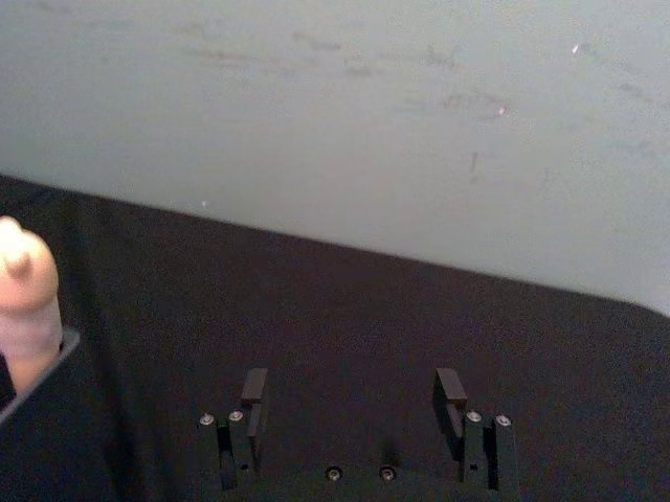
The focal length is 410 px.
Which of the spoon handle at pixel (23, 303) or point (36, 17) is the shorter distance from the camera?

That's the spoon handle at pixel (23, 303).

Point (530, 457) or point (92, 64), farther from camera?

Point (92, 64) is deeper.

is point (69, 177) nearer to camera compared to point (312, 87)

No.

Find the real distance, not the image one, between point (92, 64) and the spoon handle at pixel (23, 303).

Around 13.7 inches, point to point.

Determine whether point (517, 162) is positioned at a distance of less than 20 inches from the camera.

Yes.

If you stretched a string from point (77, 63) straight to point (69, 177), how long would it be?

Straight line: 5.0 inches.

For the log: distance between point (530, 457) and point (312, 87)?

Around 12.3 inches.

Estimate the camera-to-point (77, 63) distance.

Somewhere near 14.6 inches.

